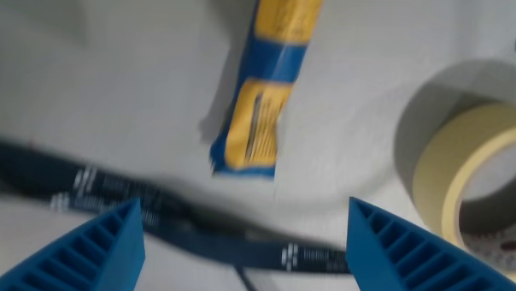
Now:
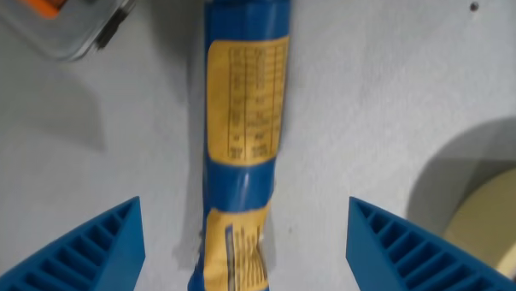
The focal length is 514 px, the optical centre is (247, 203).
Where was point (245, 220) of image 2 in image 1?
[273, 92]
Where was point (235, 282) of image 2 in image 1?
[252, 147]
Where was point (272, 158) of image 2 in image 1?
[305, 45]
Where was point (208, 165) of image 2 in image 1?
[251, 41]
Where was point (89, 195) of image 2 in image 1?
[138, 58]
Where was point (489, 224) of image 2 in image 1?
[464, 136]
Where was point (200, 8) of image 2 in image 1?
out of view
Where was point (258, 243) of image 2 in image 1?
[276, 121]
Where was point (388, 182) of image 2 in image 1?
[388, 96]
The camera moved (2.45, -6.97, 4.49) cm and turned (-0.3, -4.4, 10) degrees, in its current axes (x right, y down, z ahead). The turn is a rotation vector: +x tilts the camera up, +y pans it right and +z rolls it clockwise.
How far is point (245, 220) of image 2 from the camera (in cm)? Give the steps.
In image 1: (273, 92)
Lens distortion: small
With the camera's turn undone = (273, 92) rotated by (0.3, 4.4, -10) degrees = (293, 82)
Parallax in y = 82 − 220 = -138 px
Pixels from centre = 82 − 203 = -121 px
Depth = (focal length × move down − pixels from centre × move ahead) / parallax = (514 × (-6.97) − (-121) × 4.49) / (-138) = (-3582.58 − (-543.29)) / (-138) = -3039.29 / (-138) = 22.0 cm
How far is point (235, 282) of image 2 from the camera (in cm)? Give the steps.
In image 1: (252, 147)
Lens distortion: small
With the camera's turn undone = (252, 147) rotated by (0.3, 4.4, -10) degrees = (281, 141)
Parallax in y = 141 − 282 = -141 px
Pixels from centre = 141 − 203 = -62 px
Depth = (focal length × move down − pixels from centre × move ahead) / parallax = (514 × (-6.97) − (-62) × 4.49) / (-141) = (-3582.58 − (-278.38)) / (-141) = -3304.2 / (-141) = 23.4 cm
